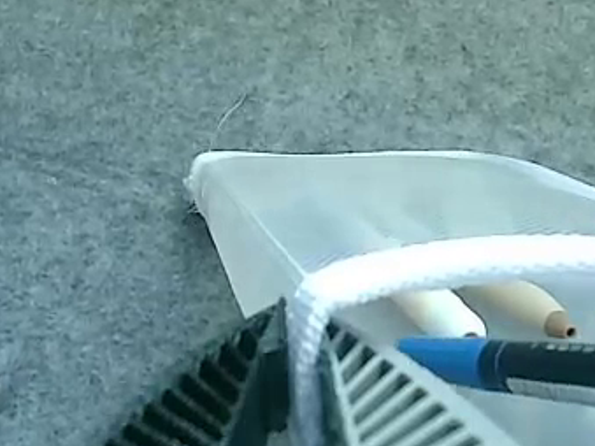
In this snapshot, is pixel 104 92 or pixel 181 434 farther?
pixel 104 92

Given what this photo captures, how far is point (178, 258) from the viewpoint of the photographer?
32.5 cm

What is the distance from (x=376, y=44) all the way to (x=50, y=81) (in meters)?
0.14

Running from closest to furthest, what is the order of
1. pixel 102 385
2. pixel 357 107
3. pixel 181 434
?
pixel 181 434
pixel 102 385
pixel 357 107

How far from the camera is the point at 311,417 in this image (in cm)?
12.4

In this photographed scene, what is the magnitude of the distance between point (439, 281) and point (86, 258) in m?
0.22

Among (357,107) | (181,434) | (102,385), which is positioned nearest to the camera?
(181,434)

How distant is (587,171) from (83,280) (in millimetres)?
218

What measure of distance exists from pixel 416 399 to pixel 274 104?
249 mm

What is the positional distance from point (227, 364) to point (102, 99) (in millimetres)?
246

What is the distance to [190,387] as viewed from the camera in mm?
113

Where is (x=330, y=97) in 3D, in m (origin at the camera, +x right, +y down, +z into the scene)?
(0.015, -0.055, 0.349)

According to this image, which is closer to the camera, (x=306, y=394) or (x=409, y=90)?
(x=306, y=394)

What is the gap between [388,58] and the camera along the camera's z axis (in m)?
0.35

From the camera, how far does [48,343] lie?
1.030 feet

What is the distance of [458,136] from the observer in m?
0.34

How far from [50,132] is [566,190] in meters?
0.22

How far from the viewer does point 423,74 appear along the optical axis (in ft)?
1.16

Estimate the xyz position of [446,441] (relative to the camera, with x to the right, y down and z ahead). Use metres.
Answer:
(0.019, 0.028, 0.100)

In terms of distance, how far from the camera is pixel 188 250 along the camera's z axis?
1.070 ft

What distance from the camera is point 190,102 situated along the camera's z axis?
0.34 meters

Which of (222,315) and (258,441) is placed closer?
(258,441)

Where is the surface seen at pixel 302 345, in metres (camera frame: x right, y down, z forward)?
(0.001, 0.020, 0.127)
